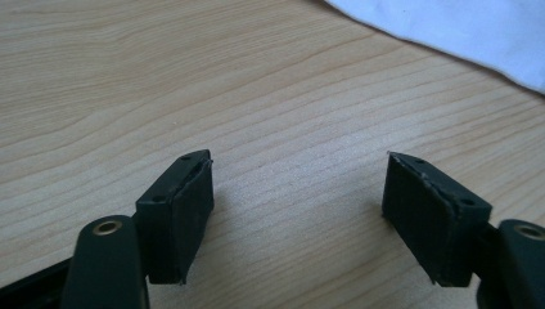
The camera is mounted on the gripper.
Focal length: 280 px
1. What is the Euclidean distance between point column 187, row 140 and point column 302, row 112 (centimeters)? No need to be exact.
5 cm
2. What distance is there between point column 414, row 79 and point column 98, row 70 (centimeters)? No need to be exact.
16 cm
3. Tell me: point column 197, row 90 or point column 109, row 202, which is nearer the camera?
point column 109, row 202
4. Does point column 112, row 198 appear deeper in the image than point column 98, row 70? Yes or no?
no
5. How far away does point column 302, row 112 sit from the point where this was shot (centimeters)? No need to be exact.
13 cm
